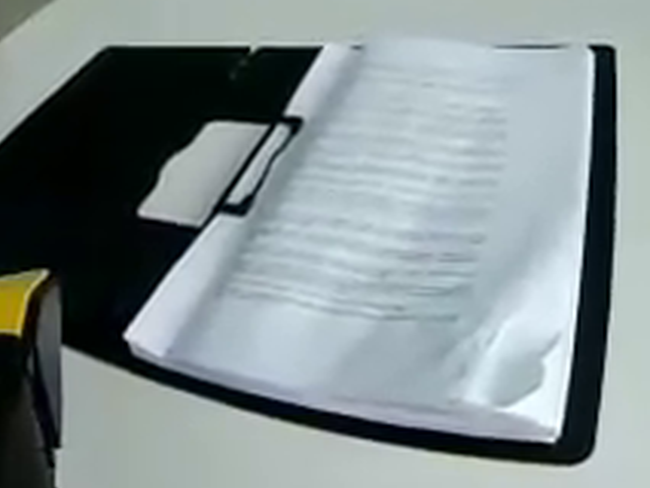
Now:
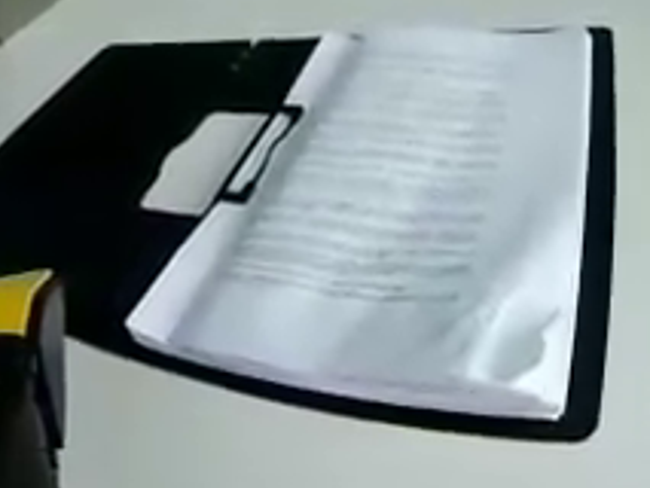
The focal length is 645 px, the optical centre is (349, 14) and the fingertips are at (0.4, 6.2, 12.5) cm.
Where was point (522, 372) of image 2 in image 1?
[521, 397]
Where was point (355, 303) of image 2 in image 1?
[355, 321]
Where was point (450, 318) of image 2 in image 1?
[450, 339]
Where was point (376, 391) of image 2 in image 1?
[375, 411]
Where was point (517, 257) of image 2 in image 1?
[518, 278]
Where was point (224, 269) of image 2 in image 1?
[222, 284]
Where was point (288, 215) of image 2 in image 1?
[287, 229]
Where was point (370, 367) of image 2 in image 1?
[369, 387]
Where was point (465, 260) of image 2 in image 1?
[466, 281]
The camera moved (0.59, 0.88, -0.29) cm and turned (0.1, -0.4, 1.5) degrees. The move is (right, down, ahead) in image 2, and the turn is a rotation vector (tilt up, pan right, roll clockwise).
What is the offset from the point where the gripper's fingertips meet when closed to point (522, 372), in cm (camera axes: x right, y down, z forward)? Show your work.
Same point in image 1: (521, 397)
Lens distortion: too large to triangulate
Depth ≈ 22.3 cm
Right of the camera ≈ 6.9 cm
Down from the camera ≈ 14.4 cm
From the fingertips = (right, down, depth) - fingertips = (6.9, 14.4, 22.3) - (0.4, 6.2, 12.5) = (6.5, 8.2, 9.8) cm
Between the fingers? no
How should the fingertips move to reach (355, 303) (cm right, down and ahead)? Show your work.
Same point in image 1: (355, 321)
Lens distortion: too large to triangulate
Depth ≈ 28.0 cm
Right of the camera ≈ 0.3 cm
Down from the camera ≈ 13.5 cm
From the fingertips = (right, down, depth) - fingertips = (0.3, 13.5, 28.0) - (0.4, 6.2, 12.5) = (-0.1, 7.3, 15.5) cm
Between the fingers? no
